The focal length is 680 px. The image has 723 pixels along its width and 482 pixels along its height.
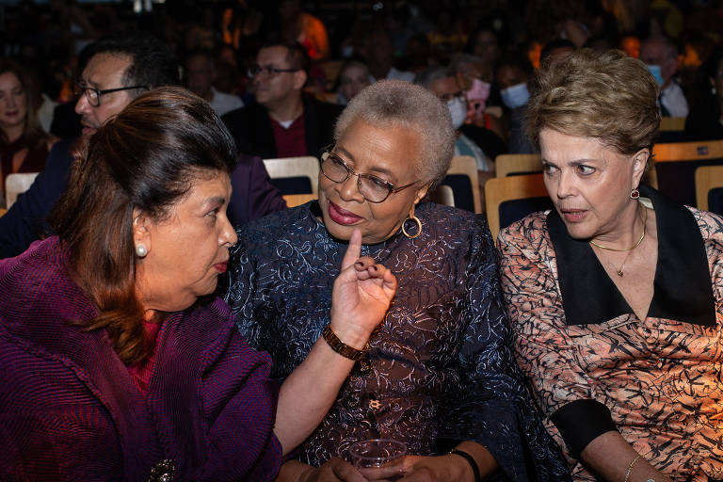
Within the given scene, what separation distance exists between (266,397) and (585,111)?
46.4 inches

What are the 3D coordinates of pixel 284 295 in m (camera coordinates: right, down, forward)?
(-0.23, 0.16, 2.02)

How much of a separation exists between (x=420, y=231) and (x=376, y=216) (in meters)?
0.20

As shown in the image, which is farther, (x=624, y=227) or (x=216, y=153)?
(x=624, y=227)

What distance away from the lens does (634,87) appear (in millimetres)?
1968

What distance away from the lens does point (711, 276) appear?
2.07 m

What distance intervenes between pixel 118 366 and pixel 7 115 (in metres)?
3.77

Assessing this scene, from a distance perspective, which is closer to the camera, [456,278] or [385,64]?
[456,278]

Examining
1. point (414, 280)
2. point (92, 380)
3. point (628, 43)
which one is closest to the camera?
point (92, 380)

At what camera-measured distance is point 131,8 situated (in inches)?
476

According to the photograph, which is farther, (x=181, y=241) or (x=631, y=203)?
(x=631, y=203)

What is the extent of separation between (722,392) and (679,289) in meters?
0.32

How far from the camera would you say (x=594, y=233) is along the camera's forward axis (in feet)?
6.71

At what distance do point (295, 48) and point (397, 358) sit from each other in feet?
12.1

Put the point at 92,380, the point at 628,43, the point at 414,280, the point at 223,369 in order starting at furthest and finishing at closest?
the point at 628,43, the point at 414,280, the point at 223,369, the point at 92,380

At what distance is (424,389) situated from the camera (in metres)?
1.99

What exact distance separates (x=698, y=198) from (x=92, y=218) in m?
2.56

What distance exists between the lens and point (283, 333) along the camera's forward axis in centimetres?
200

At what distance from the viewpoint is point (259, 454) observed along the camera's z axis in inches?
65.2

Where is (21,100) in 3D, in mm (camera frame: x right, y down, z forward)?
(-2305, -953, 4617)

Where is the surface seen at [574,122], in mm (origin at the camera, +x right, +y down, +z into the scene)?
(606, -336, 1937)

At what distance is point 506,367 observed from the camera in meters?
2.07

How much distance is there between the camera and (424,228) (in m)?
2.16
